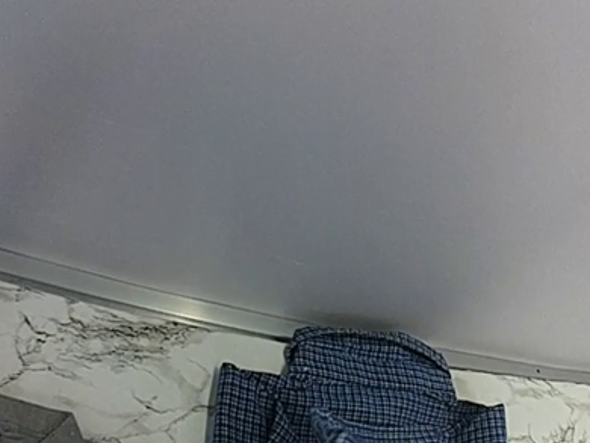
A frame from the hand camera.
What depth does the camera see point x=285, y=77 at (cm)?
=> Approximately 29.5 cm.
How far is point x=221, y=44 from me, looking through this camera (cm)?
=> It's about 27.8 cm away.
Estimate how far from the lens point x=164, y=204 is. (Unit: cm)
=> 37.7 cm from the camera.
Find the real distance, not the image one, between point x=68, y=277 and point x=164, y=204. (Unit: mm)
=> They're about 125 mm apart.
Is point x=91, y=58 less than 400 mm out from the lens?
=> yes
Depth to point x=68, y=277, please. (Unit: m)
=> Close to 0.419 m.
